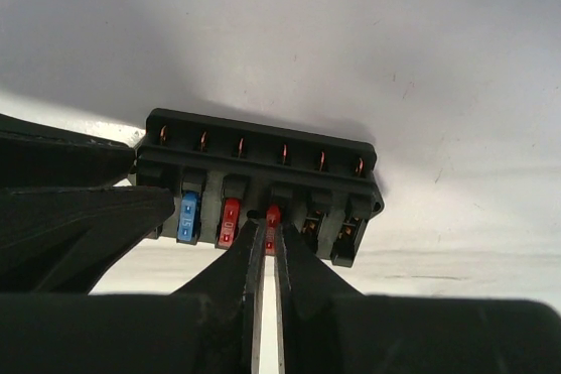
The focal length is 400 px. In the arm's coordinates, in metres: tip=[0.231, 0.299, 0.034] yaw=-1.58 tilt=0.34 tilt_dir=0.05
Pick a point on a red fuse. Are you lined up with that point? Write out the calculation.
Red fuse: at (272, 218)
Going straight down, the gripper lands at: (263, 215)
Offset right in the image ≈ 0.004 m
Offset up in the image ≈ 0.005 m
Image right, in the arm's axes = (cos(yaw), sin(yaw)) = (cos(-1.58), sin(-1.58)) = (-0.009, -1.000)
Image up, in the arm's axes = (-sin(yaw), cos(yaw)) = (1.000, -0.009)
Move = offset right × image right + offset up × image up = 0.004 × (-0.009, -1.000) + 0.005 × (1.000, -0.009) = (0.005, -0.004) m
New position = tip + move = (0.231, 0.299) + (0.005, -0.004) = (0.236, 0.295) m
Length of the move = √(0.005² + (-0.004)²) = 0.006 m
Lined up (within 0.02 m)? 0.006 < 0.02, so yes
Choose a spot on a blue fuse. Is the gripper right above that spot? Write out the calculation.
Blue fuse: at (189, 200)
Going straight down, the gripper lands at: (263, 215)
Offset right in the image ≈ -0.027 m
Offset up in the image ≈ 0.010 m
Image right, in the arm's axes = (cos(yaw), sin(yaw)) = (cos(-1.58), sin(-1.58)) = (-0.009, -1.000)
Image up, in the arm's axes = (-sin(yaw), cos(yaw)) = (1.000, -0.009)
Move = offset right × image right + offset up × image up = -0.027 × (-0.009, -1.000) + 0.010 × (1.000, -0.009) = (0.010, 0.027) m
New position = tip + move = (0.231, 0.299) + (0.010, 0.027) = (0.241, 0.326) m
Length of the move = √(0.010² + 0.027²) = 0.029 m
Lined up (within 0.02 m)? 0.029 ≥ 0.02, so no
